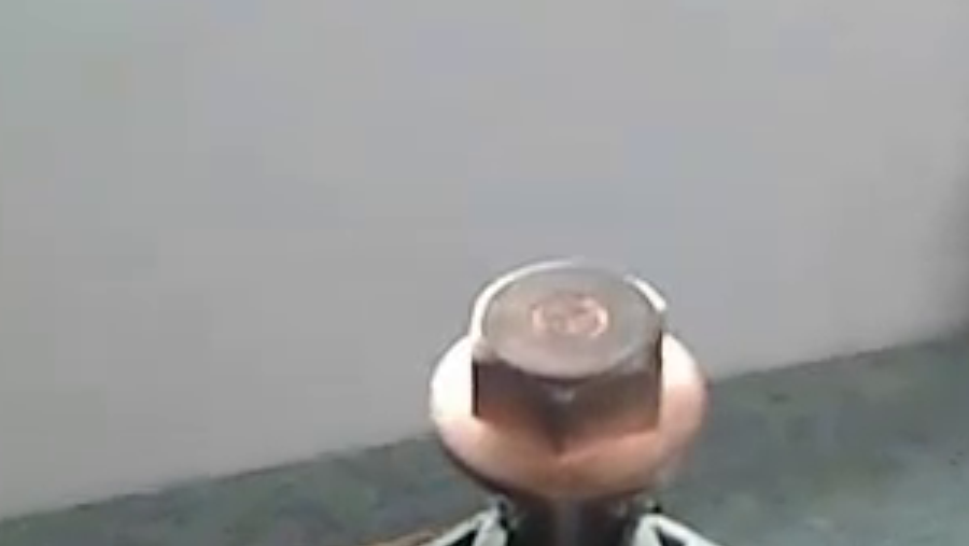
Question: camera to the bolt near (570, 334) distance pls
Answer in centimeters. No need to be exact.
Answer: 12

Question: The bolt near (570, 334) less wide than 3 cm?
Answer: yes

